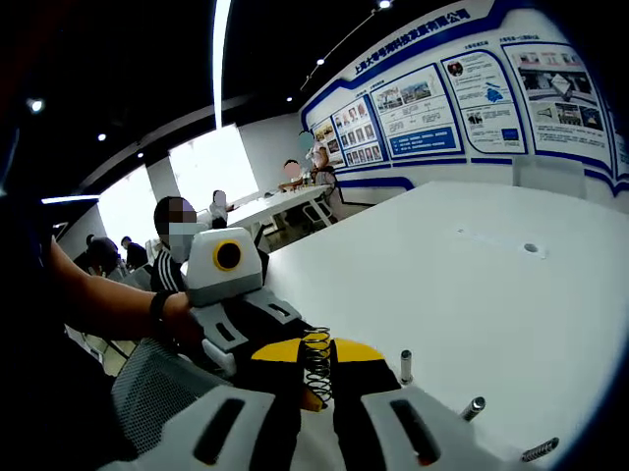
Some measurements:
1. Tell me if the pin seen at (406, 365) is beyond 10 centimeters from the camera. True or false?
true
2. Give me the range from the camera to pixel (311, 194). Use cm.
215.9 centimeters
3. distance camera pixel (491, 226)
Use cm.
41.6 centimeters
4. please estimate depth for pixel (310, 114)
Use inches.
152.0 inches
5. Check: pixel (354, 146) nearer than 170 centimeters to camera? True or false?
false
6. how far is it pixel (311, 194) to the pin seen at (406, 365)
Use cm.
209.3 centimeters
